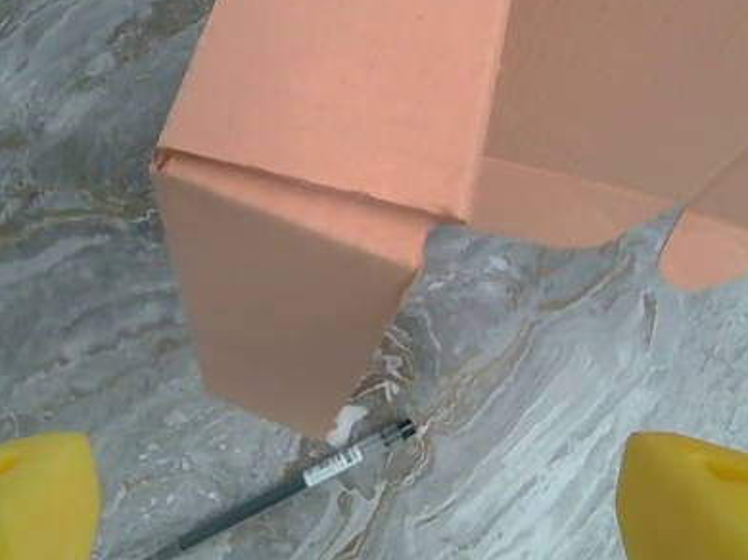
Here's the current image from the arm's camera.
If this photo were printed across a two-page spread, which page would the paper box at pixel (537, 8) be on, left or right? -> right
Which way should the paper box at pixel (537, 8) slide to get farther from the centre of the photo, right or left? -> right
